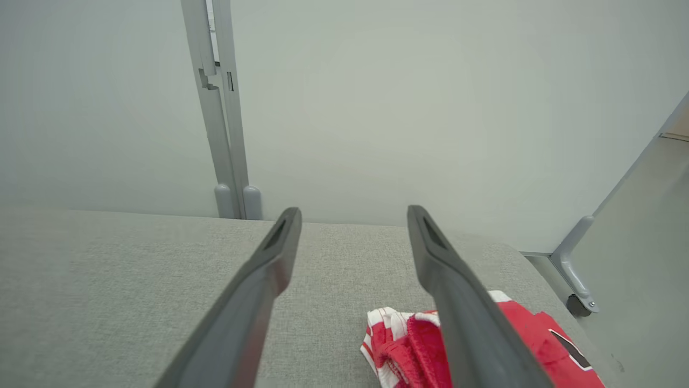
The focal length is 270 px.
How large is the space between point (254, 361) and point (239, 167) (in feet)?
2.01

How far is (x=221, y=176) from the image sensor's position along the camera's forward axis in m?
0.64

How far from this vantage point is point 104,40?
1.523 ft

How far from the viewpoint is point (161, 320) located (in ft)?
0.82

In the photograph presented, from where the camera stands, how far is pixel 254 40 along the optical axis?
48.0cm

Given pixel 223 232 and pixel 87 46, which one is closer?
pixel 223 232

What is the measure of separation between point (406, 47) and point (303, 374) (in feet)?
1.74

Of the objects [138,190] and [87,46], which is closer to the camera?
[87,46]

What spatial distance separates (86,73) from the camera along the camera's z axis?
0.49m

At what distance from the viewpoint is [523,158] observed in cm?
64.2

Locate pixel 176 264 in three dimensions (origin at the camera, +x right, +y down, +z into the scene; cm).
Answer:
(-19.0, 8.4, 30.5)

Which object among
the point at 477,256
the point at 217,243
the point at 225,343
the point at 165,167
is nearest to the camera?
the point at 225,343

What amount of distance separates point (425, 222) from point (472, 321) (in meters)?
0.04

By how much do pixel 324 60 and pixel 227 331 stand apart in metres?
0.52

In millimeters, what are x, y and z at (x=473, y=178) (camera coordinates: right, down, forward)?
(332, -34, 671)

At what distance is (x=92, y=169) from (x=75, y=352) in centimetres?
57.0

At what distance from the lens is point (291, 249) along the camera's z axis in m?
0.09

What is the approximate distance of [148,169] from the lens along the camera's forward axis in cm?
61.9

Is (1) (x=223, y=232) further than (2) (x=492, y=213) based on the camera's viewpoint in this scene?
No

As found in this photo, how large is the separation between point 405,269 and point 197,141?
1.687 ft

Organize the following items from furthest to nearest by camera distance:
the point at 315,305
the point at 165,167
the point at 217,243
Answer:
the point at 165,167, the point at 217,243, the point at 315,305

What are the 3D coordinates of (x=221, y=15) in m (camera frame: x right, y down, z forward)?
(-0.209, -0.306, 0.456)

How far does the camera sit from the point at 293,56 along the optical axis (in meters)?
0.50
